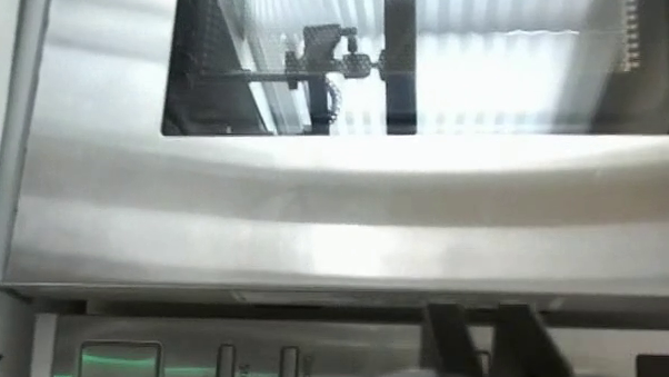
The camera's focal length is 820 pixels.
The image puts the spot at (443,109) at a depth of 26.5cm.
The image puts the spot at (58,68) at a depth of 27.1cm.
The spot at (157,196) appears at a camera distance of 25.4cm.
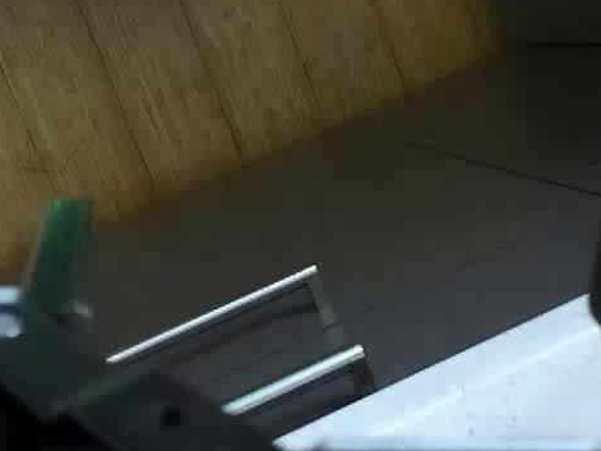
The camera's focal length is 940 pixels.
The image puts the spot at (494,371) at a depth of 51.0cm.
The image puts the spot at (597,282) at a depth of 17.2cm.
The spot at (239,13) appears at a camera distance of 139.1cm.
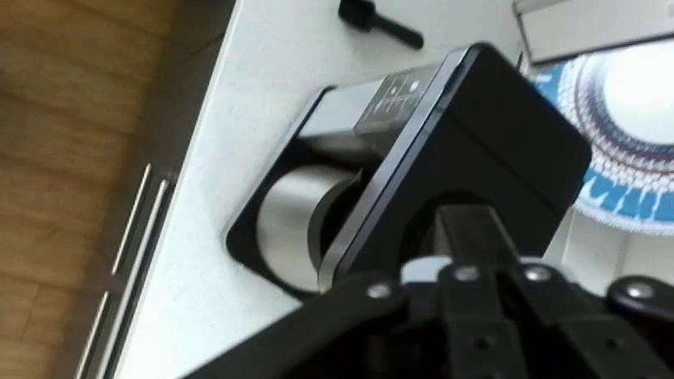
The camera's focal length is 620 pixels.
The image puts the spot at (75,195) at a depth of 158.0cm.
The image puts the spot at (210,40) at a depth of 87.2cm.
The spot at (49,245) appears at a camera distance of 155.6cm.
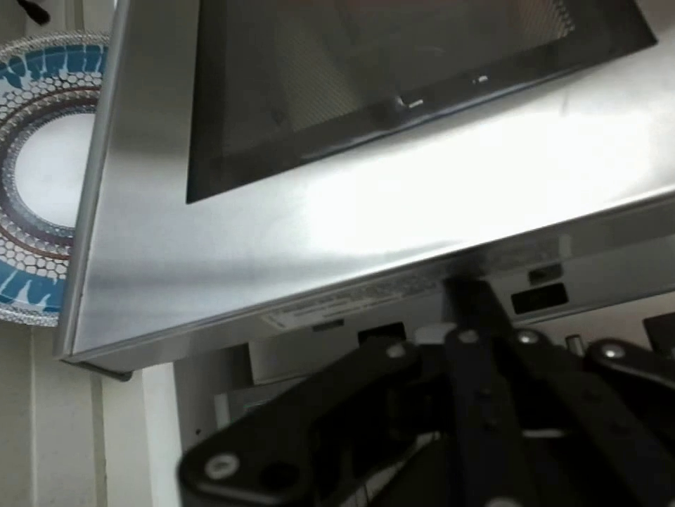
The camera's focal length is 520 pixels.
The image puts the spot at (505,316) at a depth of 13.7cm.
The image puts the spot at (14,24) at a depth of 90.3cm.
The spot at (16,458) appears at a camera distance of 71.3cm.
